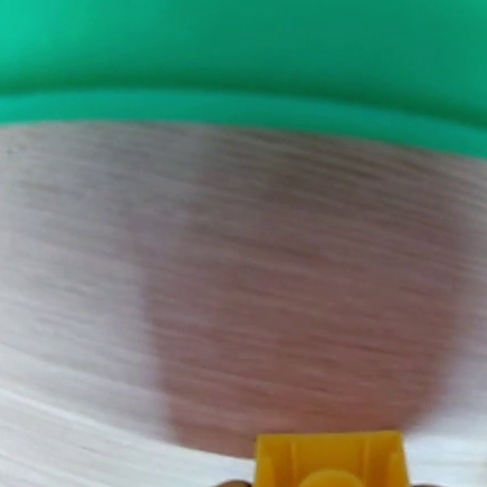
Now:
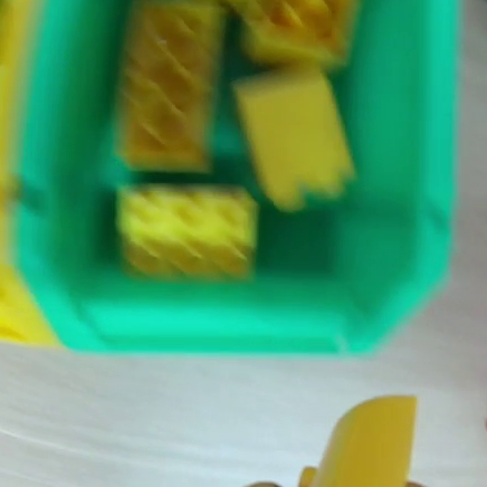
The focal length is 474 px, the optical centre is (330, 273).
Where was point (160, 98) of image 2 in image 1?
out of view
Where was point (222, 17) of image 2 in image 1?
out of view
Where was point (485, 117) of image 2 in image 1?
out of view
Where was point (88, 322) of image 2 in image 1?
out of view
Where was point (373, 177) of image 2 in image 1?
out of view
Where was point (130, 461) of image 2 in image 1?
[57, 413]
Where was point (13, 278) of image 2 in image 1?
out of view
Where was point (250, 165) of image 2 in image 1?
out of view
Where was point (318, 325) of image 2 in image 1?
out of view
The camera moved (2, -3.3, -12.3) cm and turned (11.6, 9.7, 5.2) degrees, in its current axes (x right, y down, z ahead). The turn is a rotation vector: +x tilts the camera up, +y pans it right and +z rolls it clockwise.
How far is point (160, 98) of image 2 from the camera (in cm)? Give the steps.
Match in image 1: out of view, so can't triangulate
Depth ~ 15.0 cm
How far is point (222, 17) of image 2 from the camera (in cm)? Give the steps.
Match in image 1: out of view, so can't triangulate
Depth ~ 17.1 cm
